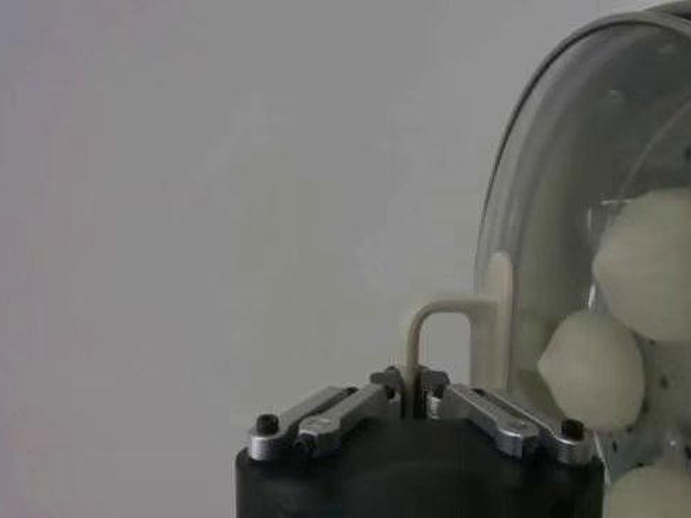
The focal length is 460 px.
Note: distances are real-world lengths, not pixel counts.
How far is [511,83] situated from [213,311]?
403 mm

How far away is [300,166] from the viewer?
495 millimetres

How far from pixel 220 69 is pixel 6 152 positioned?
0.233 metres

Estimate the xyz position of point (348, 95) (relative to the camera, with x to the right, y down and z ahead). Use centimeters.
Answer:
(0.4, -17.2, 49.0)

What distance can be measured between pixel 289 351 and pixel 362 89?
0.949 feet

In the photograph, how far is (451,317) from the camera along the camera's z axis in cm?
49.8

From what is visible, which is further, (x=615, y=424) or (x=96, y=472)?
(x=96, y=472)

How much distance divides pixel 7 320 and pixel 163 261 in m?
0.173

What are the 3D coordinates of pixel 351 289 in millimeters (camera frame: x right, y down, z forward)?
(7, 33, 501)

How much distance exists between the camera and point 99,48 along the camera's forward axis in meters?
0.493

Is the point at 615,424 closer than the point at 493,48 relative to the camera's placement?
Yes

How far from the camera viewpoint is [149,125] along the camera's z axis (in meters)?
0.496

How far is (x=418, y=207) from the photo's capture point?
49.4 centimetres

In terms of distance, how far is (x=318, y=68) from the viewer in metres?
0.489

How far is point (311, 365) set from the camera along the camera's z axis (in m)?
0.506

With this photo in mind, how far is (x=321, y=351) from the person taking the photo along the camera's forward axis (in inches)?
19.90
